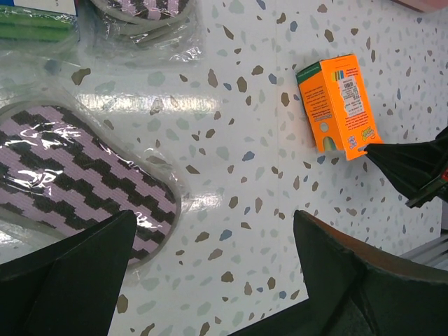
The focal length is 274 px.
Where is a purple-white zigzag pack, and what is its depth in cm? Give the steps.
Location: (78, 175)
Opposite edges: (60, 231), (99, 139)
Span in pixels = sqrt((99 - 60)**2 + (231 - 139)**2) = 100 px
Actual span ~ 7.5 cm
Distance = focal length * actual span / span in pixels = 274 * 7.5 / 100 = 20.6 cm
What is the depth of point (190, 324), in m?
0.33
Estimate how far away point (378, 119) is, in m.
0.48
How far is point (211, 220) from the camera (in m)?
0.33
